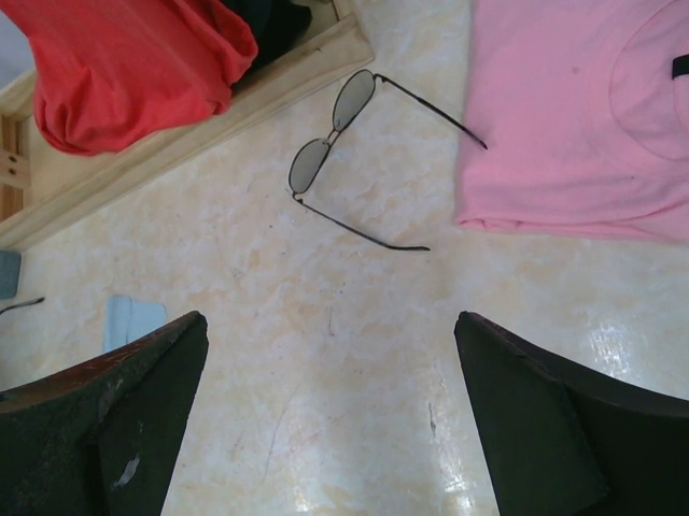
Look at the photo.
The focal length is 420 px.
Which way must you shift to be aligned with the light blue cloth @ <132, 319>: left or right? left
Depth to the light blue cloth @ <132, 319>, please. Give it in millimeters. Roughly is fine. 494
What is the remaining forward travel for the fingers to reach the pink cloth @ <577, 108> (millimeters)? Roughly is fine. 223
In the left-right direction, how far is the pink cloth @ <577, 108> from the fingers (millimeters)? Roughly is fine. Positive means right. 188
